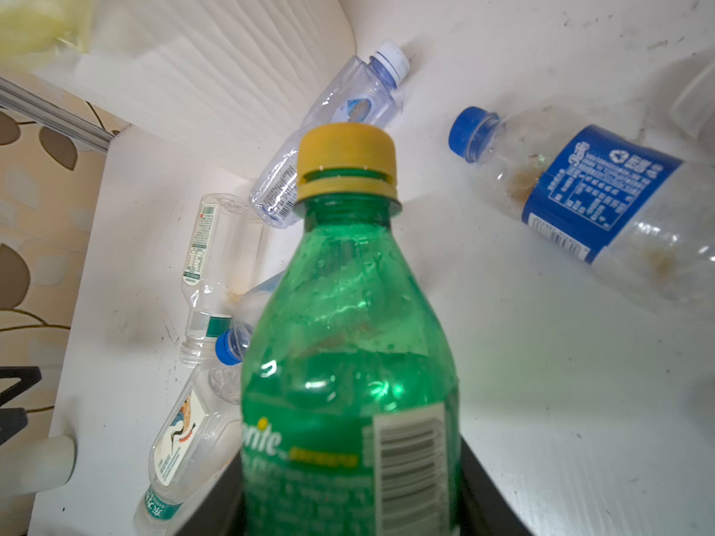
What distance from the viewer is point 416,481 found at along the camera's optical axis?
6.1 cm

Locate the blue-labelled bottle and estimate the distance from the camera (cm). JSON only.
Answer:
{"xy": [600, 194], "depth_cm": 14.3}

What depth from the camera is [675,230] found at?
130mm

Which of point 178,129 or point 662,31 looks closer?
point 662,31

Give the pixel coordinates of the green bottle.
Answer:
(350, 325)

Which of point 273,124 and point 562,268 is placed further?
point 273,124

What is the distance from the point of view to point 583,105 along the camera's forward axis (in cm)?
20.5

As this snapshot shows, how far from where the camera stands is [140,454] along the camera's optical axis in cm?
36.2

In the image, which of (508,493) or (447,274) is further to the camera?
(447,274)

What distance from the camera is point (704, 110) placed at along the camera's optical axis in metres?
0.150

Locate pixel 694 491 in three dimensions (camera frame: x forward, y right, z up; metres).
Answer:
(0.149, 0.161, -0.100)

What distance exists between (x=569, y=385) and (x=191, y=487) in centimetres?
19.8

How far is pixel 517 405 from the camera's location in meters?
0.190

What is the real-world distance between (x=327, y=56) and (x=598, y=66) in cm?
21.3

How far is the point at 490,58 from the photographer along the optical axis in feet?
0.807

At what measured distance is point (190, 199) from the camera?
1.431ft

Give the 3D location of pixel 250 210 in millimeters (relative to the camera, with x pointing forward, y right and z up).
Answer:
(317, -115, 58)

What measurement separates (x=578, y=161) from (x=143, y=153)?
68.0 cm

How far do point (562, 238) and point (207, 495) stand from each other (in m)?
0.183
